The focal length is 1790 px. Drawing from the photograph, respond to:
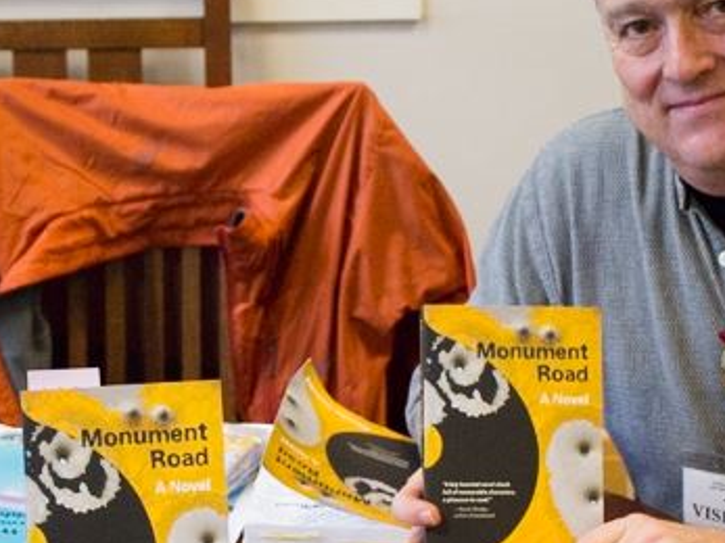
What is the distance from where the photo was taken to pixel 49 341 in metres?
2.26

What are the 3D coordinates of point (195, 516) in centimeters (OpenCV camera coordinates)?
(-11, 16, 118)

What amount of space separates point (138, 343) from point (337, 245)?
0.28 m

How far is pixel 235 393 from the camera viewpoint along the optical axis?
2.27 meters

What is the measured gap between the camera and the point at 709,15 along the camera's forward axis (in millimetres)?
1504

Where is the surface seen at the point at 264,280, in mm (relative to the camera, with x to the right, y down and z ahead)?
(-124, 12, 2263)

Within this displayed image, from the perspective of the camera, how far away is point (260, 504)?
1.49 metres

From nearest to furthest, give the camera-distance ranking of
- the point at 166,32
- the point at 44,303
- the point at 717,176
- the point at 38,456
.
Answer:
the point at 38,456 < the point at 717,176 < the point at 44,303 < the point at 166,32

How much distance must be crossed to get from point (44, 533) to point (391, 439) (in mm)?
433

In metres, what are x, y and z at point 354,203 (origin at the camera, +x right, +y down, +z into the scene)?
(-0.01, -0.09, 2.28)

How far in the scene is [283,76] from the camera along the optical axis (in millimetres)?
2988

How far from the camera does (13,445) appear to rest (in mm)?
1685

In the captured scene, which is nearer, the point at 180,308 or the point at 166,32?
the point at 180,308

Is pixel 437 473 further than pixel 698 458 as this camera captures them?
No

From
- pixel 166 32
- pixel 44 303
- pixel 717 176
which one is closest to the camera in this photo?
pixel 717 176

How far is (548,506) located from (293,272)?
1.02m

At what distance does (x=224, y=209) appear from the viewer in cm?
227

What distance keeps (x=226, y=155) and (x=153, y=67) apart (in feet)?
2.53

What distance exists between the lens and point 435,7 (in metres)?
2.96

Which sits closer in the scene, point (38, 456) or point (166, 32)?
point (38, 456)

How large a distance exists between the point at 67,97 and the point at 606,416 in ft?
3.03

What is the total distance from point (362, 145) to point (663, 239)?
71 cm

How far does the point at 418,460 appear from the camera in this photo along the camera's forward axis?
151cm
